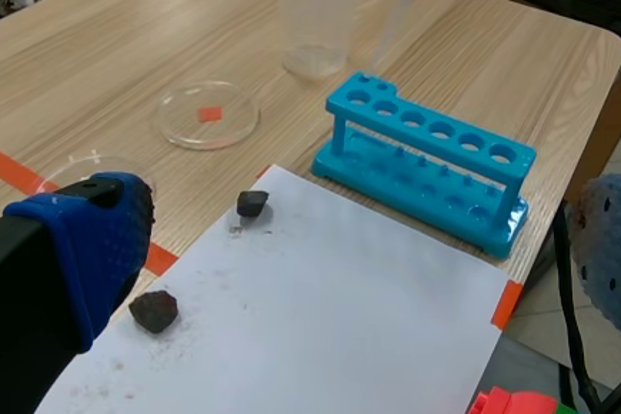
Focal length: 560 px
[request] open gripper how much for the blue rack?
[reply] 0.078 metres
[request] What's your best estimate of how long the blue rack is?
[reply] 0.162 metres
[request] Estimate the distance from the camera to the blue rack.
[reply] 0.420 metres
